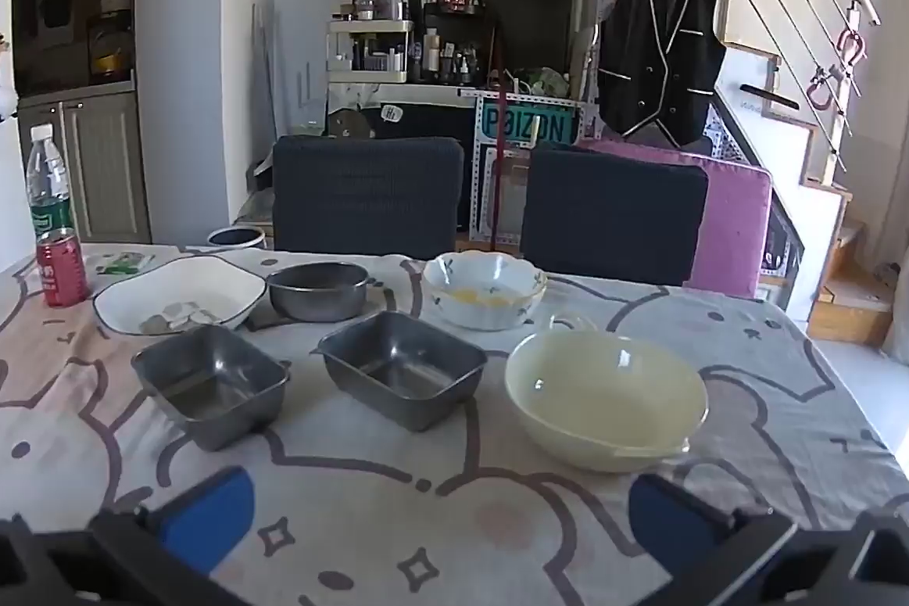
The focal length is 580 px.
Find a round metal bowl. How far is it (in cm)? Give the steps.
Position in the image: (319, 290)
Edge pixels: (268, 295), (367, 290)
Size in the image = √((367 - 268)² + (295 - 290)²) = 99 px
Actual size ≈ 11.4 cm
Distance from the camera = focal length × actual size / size in the image = 580 × 11.4 / 99 = 66.8 cm
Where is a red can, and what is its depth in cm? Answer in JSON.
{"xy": [61, 278], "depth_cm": 64.1}
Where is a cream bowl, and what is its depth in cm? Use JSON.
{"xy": [604, 399], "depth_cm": 54.1}
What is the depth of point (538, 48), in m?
2.348
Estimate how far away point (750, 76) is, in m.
1.844
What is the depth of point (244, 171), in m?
2.464
